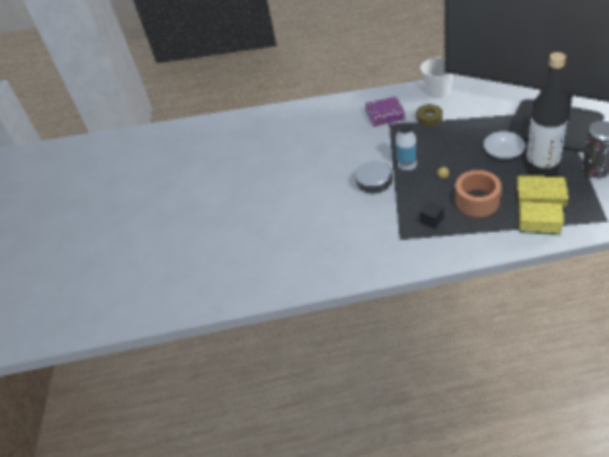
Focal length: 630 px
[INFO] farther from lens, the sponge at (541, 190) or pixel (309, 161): Pixel (309, 161)
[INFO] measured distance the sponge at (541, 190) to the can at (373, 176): 0.4 meters
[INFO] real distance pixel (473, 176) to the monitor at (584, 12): 0.4 meters
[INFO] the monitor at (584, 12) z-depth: 1.3 meters
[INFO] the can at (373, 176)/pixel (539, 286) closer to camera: The can at (373, 176)
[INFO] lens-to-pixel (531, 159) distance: 1.3 meters
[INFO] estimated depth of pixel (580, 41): 1.3 meters
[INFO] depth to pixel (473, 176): 1.4 meters
